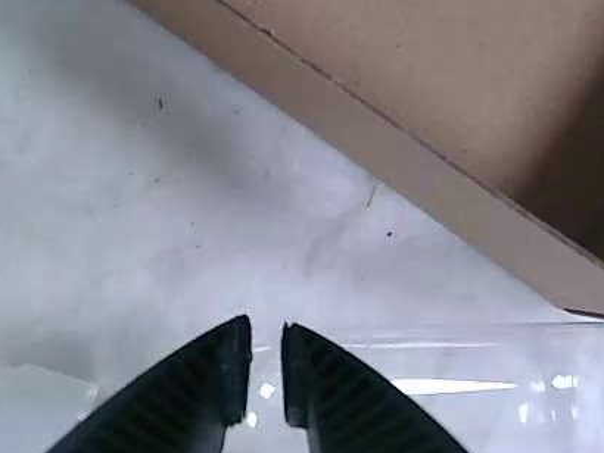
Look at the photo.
> Is the gap between the camera and the spot at (156,124) smaller than 0.2 m?
(a) No
(b) Yes
b
> distance from camera to the smooth cylindrical bottle located at (514,408)?
(a) 0.050 m
(b) 0.185 m
(c) 0.355 m
(d) 0.096 m
b
> What's the distance to the spot at (376,316) from the camera position?
(a) 0.108 m
(b) 0.180 m
(c) 0.298 m
(d) 0.065 m
b
> What depth would a depth sensor at the camera report for the spot at (214,402)?
(a) 0.252 m
(b) 0.550 m
(c) 0.115 m
c
> I need to know if the spot at (145,340) is closer than 0.4 m to the camera.
(a) Yes
(b) No
a
> Give the 3D distance separating the spot at (214,402) and the smooth cylindrical bottle located at (514,408).
(a) 0.104 m
(b) 0.180 m
(c) 0.311 m
(d) 0.060 m
a
> The spot at (603,191) — depth?
(a) 0.725 m
(b) 0.184 m
(c) 0.366 m
b
